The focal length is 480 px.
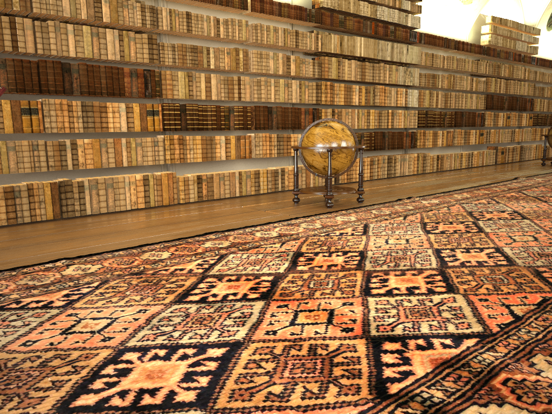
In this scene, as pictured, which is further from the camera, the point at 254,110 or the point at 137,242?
the point at 254,110

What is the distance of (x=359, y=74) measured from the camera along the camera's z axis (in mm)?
11544

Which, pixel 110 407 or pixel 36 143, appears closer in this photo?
pixel 110 407

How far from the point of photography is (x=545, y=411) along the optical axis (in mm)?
2088

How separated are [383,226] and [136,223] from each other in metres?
3.38

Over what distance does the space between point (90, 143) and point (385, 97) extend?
25.3 ft

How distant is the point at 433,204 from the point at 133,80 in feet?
17.4

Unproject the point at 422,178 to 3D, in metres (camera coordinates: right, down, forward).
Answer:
(3.72, -0.98, 12.14)

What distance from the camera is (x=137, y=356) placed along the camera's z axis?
8.77ft

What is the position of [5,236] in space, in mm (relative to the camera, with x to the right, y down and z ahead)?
(-3373, 247, 5963)

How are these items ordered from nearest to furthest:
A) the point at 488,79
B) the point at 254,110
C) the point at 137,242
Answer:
the point at 137,242 < the point at 254,110 < the point at 488,79

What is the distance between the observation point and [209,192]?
28.2ft

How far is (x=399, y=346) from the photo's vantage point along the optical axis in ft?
8.96

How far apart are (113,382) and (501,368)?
1.98 m

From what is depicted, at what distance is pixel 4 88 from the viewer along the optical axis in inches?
71.6

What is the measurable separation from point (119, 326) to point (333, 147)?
5.13m

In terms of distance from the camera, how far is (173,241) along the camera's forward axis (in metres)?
5.46

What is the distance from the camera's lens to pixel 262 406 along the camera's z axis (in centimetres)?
215

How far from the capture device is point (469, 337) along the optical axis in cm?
284

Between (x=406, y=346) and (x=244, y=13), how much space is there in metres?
8.36

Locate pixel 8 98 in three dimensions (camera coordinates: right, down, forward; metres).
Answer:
(-4.08, -1.80, 7.29)

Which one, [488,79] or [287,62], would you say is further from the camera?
[488,79]

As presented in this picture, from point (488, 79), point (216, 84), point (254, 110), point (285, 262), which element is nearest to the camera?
point (285, 262)
